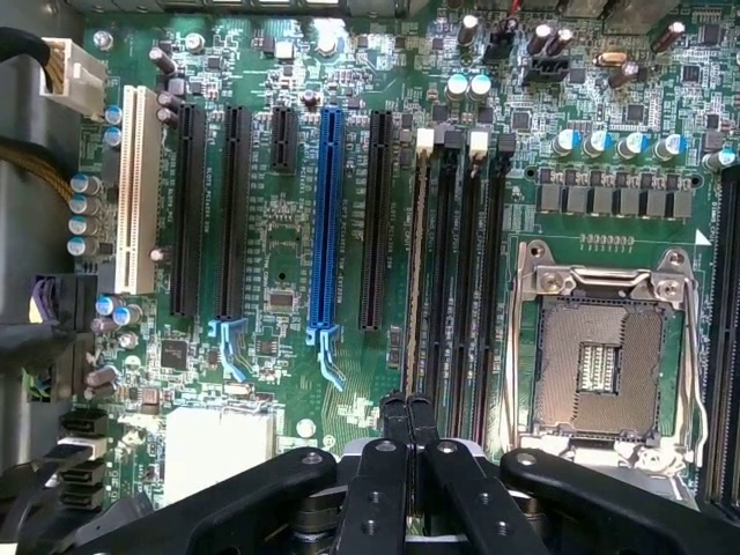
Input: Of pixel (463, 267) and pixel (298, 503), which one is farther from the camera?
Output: The farther one is pixel (463, 267).
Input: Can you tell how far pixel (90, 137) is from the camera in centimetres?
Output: Around 20.3 centimeters.
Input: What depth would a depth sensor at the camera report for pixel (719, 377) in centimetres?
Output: Roughly 18.3 centimeters from the viewpoint.
